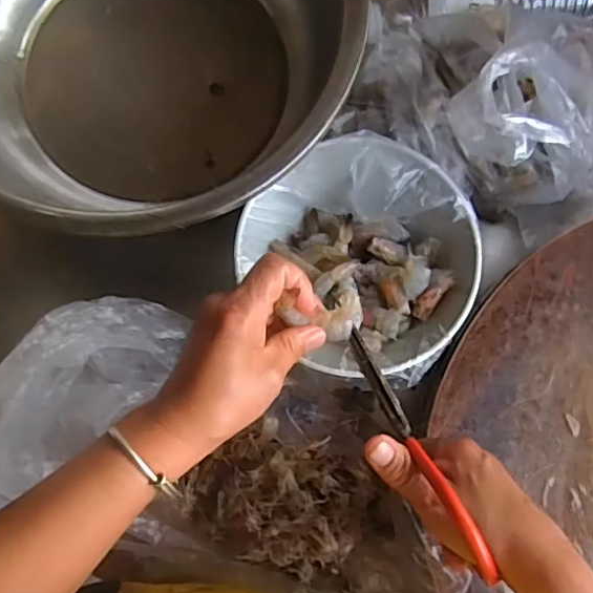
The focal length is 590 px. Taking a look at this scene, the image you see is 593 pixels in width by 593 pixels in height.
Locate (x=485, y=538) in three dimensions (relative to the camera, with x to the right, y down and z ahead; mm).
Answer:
(105, 135, 309)

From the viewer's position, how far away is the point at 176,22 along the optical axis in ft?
1.946

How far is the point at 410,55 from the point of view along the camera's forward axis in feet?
1.654

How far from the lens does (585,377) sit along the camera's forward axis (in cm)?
43.6

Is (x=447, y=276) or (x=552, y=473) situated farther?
(x=447, y=276)

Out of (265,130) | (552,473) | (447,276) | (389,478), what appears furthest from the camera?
(265,130)

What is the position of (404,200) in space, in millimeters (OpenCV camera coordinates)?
(88, -73, 470)

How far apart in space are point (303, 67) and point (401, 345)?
0.278m

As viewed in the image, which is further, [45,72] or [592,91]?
[45,72]

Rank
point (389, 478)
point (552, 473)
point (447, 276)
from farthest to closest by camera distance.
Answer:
point (447, 276), point (552, 473), point (389, 478)

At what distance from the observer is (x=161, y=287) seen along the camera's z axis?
57.0 cm

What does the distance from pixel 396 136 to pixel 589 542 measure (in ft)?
1.188

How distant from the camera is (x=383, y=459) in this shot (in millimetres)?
338

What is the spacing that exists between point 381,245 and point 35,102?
1.141 ft

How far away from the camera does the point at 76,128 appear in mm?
571

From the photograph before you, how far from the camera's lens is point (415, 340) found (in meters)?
0.457

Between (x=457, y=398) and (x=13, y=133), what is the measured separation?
0.439 meters

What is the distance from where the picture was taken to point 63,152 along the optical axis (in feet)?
1.839

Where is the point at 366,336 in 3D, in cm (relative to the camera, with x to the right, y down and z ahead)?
(5.6, 3.3, 45.3)

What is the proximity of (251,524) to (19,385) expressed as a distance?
0.196m

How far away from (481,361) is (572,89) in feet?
0.722

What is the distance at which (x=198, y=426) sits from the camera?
12.87 inches
